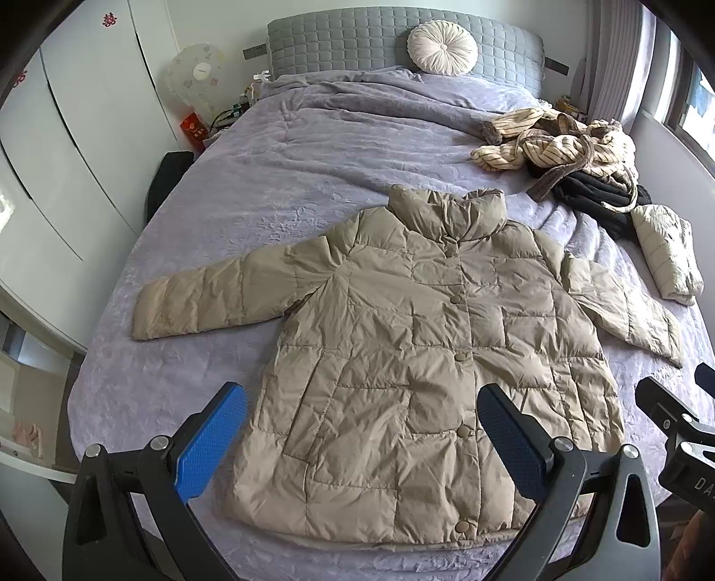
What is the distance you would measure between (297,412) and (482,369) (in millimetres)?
234

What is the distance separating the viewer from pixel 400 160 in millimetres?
635

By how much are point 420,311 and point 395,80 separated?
3.965 feet

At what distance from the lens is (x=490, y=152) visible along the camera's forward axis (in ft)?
2.062

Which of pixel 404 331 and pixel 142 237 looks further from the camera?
pixel 142 237

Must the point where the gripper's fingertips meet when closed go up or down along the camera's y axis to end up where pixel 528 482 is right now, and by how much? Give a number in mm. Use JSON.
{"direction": "down", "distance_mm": 20}

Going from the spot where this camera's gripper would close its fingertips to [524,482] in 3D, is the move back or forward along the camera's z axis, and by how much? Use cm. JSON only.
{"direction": "back", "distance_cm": 7.0}

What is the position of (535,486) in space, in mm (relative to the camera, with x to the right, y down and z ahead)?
(52, 54, 54)

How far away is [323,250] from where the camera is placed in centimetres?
44.7

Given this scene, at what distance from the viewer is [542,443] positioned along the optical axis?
61mm

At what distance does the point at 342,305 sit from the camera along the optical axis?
1.264 ft

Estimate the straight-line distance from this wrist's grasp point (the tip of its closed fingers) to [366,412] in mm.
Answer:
190

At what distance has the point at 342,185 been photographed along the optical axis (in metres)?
0.583

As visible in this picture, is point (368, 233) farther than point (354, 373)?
Yes

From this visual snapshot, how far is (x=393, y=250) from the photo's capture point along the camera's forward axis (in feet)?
1.378

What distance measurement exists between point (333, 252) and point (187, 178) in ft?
1.903

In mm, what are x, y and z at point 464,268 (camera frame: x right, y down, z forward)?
(165, -55, 407)

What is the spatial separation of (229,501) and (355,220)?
45.3 cm

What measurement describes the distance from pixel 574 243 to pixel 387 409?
531mm

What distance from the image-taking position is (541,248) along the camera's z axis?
415 mm

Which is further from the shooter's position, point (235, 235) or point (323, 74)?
point (323, 74)

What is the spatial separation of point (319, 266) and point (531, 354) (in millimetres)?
344

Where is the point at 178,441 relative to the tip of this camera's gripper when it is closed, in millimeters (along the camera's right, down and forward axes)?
(-57, 9, -65)

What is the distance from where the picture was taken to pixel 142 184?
1.171 m

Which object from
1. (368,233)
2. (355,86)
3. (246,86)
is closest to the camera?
(368,233)

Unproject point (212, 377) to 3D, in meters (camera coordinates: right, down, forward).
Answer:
(-0.223, 0.113, 0.363)

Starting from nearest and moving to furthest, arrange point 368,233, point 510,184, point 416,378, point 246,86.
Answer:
point 416,378 < point 368,233 < point 510,184 < point 246,86
